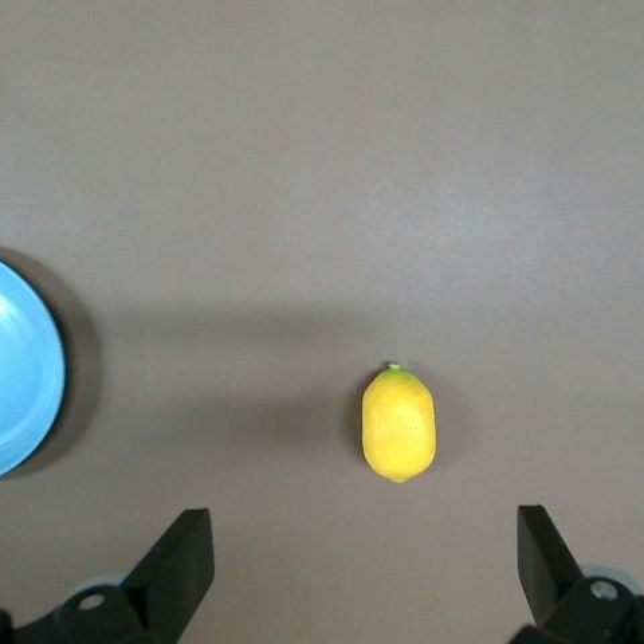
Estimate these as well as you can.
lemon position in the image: 400,423
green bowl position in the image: not in view
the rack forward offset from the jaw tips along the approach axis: no rack in view
